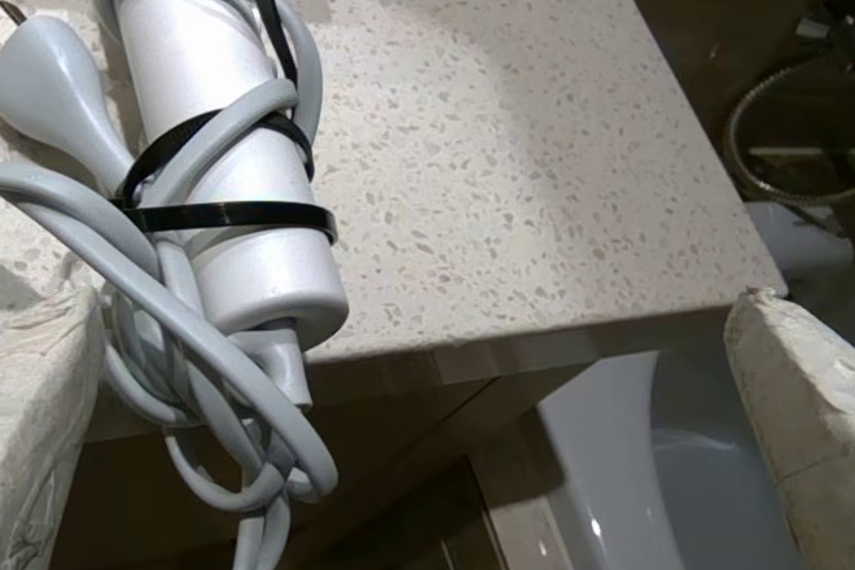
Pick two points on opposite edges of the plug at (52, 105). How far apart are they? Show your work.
Physical size ≈ 2.7 cm
Edges: (31, 136), (90, 53)
Size in the image = √((90 − 31)² + (136 − 53)²) = 102 px
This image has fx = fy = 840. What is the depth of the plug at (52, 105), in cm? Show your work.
Distance = focal length × physical size ÷ size in the image = 840 × 2.7 ÷ 102 = 22.2 cm
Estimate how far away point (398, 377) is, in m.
0.275
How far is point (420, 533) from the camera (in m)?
0.574
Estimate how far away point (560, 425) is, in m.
0.564
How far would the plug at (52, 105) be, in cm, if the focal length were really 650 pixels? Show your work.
Distance = focal length × physical size ÷ size in the image = 650 × 2.7 ÷ 102 = 17.2 cm
